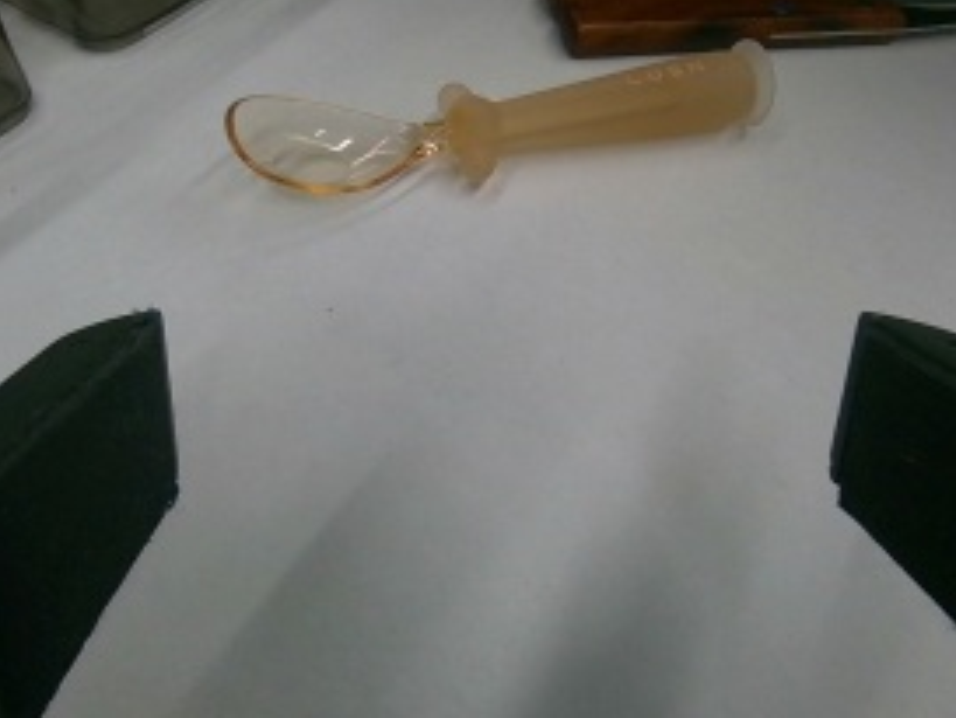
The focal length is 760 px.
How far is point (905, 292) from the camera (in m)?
0.16
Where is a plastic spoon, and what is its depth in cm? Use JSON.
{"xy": [320, 148], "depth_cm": 18.3}
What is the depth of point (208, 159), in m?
0.18
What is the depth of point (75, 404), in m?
0.07
